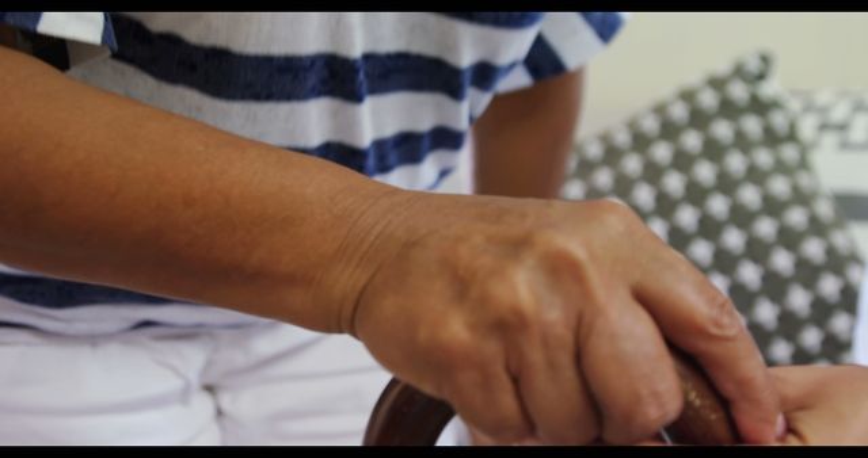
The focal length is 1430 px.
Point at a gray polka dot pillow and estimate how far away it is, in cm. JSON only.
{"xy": [737, 207], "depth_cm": 171.4}
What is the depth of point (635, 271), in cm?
72.9
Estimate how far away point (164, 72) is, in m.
0.973
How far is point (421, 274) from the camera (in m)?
0.724
